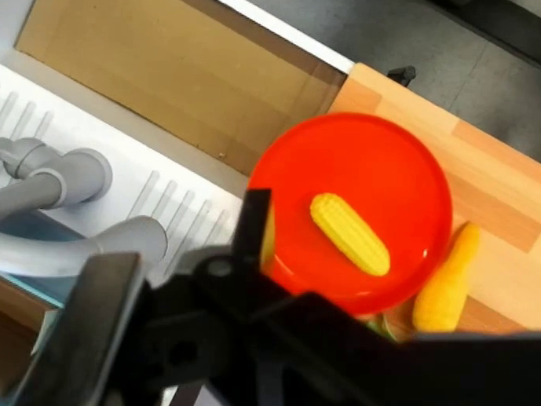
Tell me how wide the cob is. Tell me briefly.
Just about 1.4 inches.
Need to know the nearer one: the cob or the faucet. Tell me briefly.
The closer one is the faucet.
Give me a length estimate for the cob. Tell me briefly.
It's 3.8 inches long.
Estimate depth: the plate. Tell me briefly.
Somewhere near 20.6 inches.
